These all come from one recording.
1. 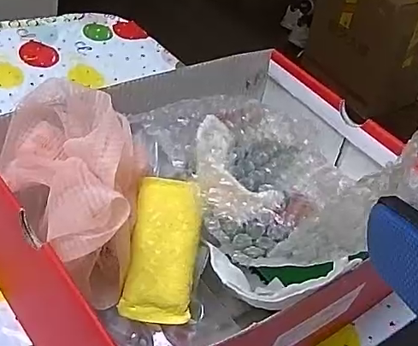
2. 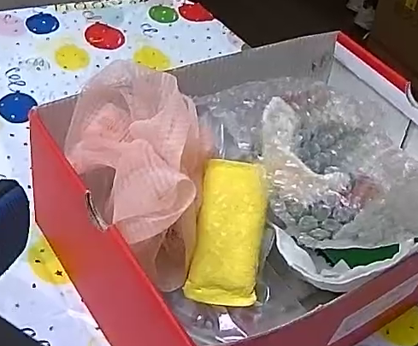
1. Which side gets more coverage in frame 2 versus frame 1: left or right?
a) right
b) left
b) left
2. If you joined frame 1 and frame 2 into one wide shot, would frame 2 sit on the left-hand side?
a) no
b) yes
b) yes
